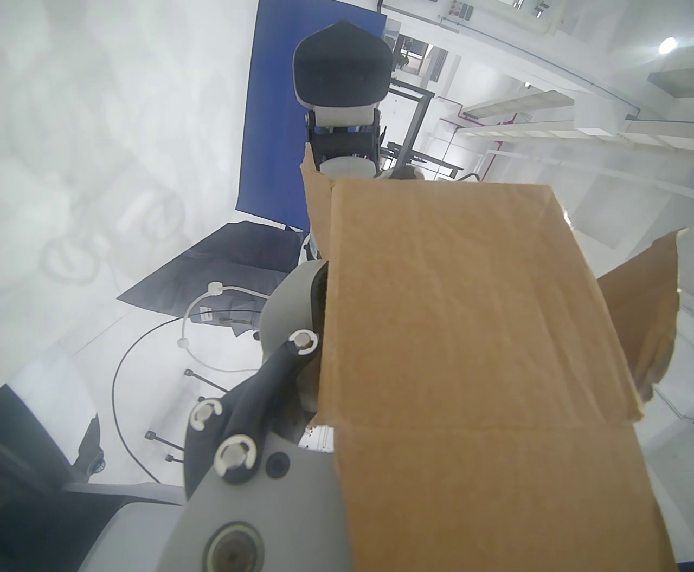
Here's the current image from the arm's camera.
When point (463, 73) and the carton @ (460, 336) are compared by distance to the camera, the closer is the carton @ (460, 336).
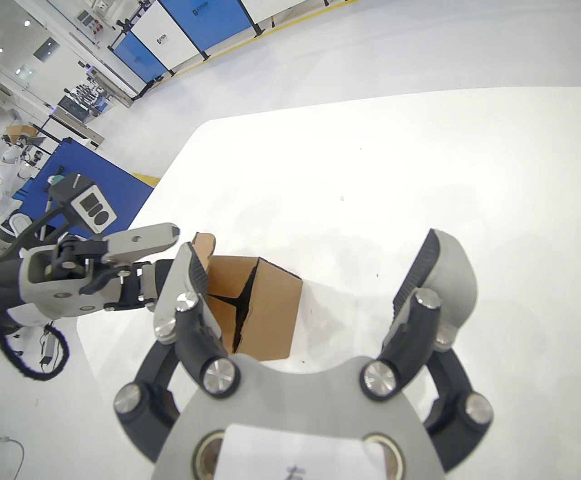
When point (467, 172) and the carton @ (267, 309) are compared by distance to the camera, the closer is the carton @ (267, 309).
